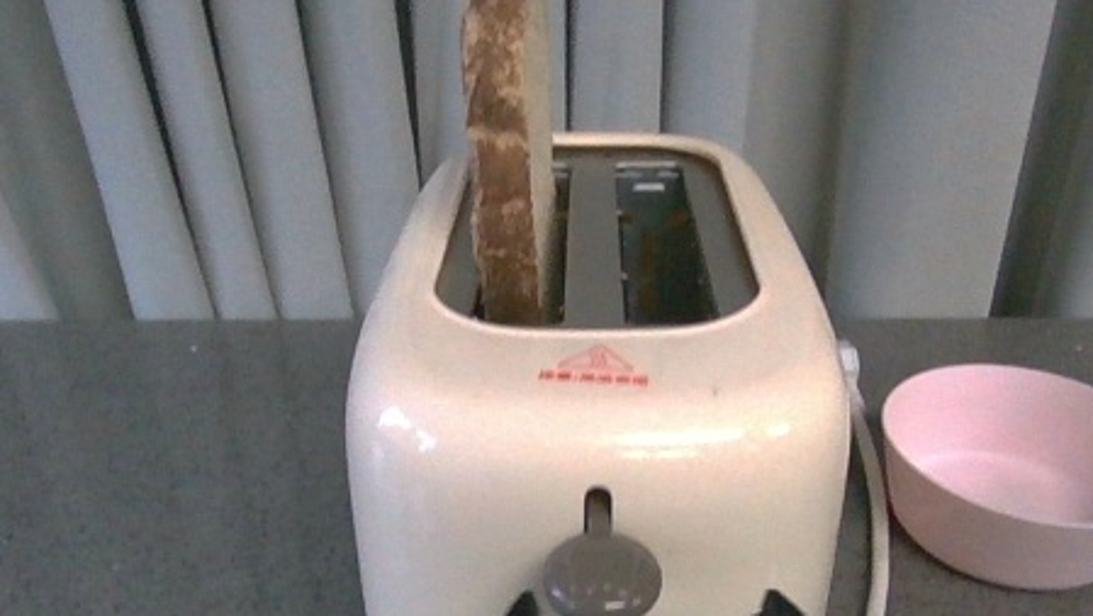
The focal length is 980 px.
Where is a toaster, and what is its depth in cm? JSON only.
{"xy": [634, 458], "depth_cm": 20.6}
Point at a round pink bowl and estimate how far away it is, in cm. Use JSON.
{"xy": [1028, 478], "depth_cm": 44.5}
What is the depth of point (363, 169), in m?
0.548
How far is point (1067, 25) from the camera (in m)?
0.524
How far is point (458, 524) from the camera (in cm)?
21.5
